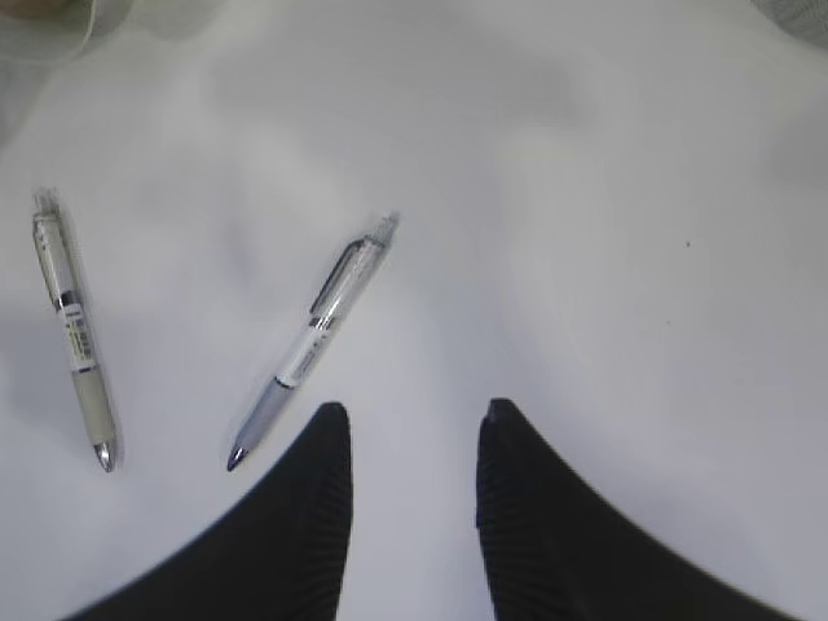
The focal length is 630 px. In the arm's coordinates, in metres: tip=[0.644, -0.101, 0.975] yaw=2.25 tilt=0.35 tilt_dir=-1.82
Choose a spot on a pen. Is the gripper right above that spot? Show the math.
Pen: at (357, 264)
Where the gripper would land: (483, 283)
Error right in the image ≈ -0.059 m
Error up in the image ≈ 0.009 m
Image right, in the arm's axes = (cos(yaw), sin(yaw)) = (cos(2.25), sin(2.25)) = (-0.628, 0.778)
Image up, in the arm's axes = (-sin(yaw), cos(yaw)) = (-0.778, -0.628)
Move = error right × image right + error up × image up = -0.059 × (-0.628, 0.778) + 0.009 × (-0.778, -0.628) = (0.030, -0.052) m
Target = tip + move = (0.644, -0.101) + (0.030, -0.052) = (0.674, -0.153) m
Distance to move = √(0.030² + (-0.052)²) = 0.060 m
Lined up (within 0.02 m)? 0.060 ≥ 0.02, so no
